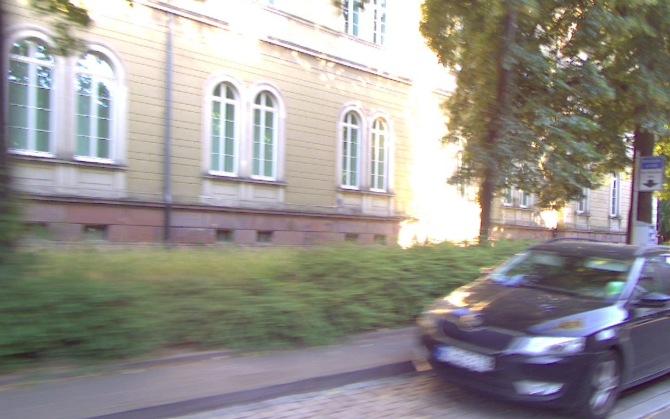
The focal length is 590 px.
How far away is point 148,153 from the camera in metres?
18.9

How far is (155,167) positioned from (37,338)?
15.0 metres

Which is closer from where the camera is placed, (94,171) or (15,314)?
(15,314)

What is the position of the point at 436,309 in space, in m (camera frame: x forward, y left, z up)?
(5.54, -0.96, -0.91)

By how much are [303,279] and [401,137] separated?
65.7ft

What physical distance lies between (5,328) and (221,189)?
1627 centimetres

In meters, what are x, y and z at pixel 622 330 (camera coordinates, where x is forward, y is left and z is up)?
(5.00, -2.44, -0.99)

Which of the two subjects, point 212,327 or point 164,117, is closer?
point 212,327

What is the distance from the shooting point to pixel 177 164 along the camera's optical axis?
64.1 feet

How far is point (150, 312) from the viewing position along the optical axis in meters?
5.48

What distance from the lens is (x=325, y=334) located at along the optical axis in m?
6.66

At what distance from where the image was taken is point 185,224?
1952cm

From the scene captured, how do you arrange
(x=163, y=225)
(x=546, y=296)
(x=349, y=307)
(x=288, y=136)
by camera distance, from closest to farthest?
(x=546, y=296) → (x=349, y=307) → (x=163, y=225) → (x=288, y=136)

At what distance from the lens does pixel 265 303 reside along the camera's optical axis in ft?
20.6

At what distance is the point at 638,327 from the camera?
17.3ft

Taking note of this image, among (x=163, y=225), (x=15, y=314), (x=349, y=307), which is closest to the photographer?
(x=15, y=314)

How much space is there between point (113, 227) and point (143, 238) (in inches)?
40.2

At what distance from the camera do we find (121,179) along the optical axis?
59.6 feet

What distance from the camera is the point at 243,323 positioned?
20.1ft

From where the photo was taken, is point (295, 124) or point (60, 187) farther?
point (295, 124)

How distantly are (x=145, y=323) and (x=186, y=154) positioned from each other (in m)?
15.2

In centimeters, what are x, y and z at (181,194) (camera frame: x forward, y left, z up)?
(1956, 512, 50)

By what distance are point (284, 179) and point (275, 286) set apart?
15428 mm
